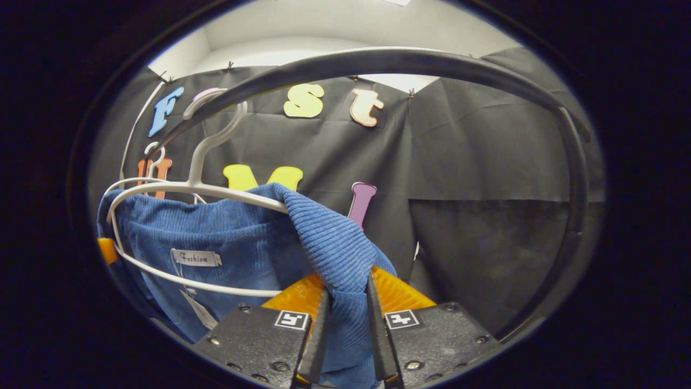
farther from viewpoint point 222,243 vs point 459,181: point 459,181
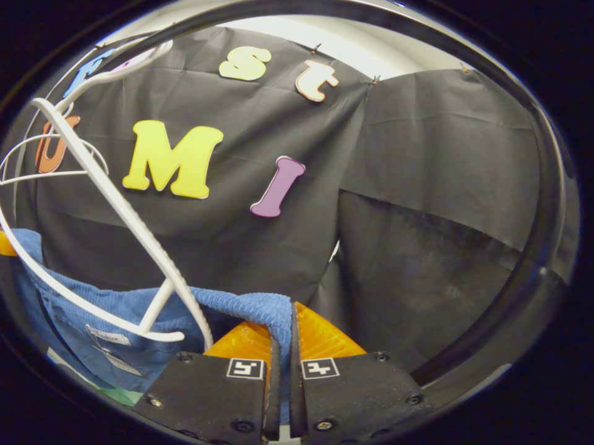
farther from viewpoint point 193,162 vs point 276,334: point 193,162
